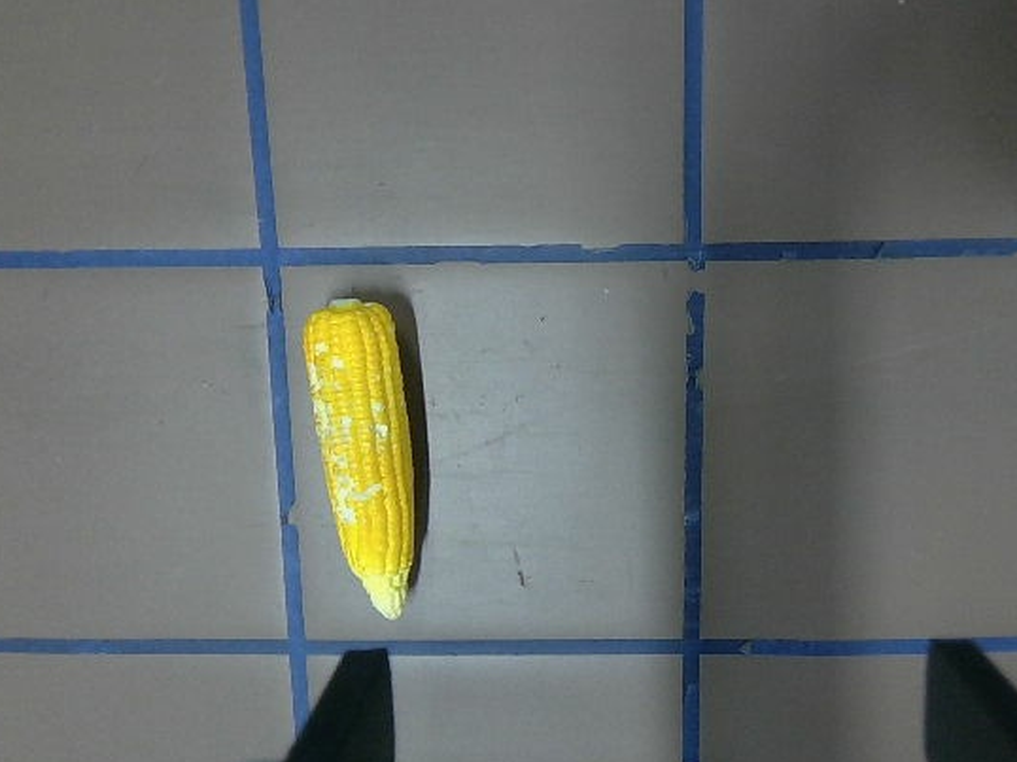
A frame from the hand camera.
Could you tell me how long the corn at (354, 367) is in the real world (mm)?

roughly 183 mm

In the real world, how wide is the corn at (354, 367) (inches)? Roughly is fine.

roughly 2 in

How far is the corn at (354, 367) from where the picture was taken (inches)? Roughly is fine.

roughly 18 in

